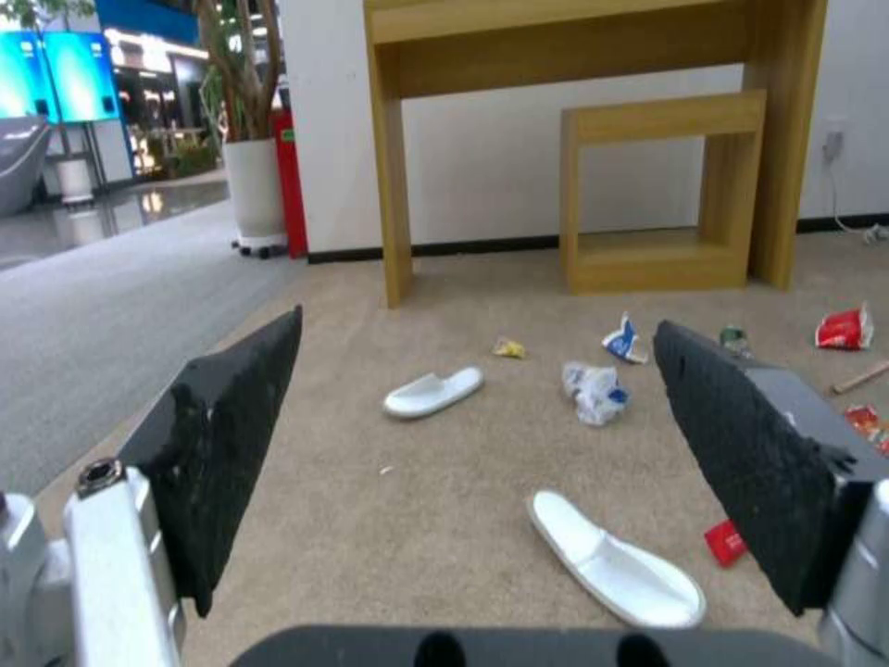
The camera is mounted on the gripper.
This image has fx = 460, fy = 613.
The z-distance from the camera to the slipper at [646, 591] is 55.8 centimeters.
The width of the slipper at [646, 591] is 7.7 centimeters.
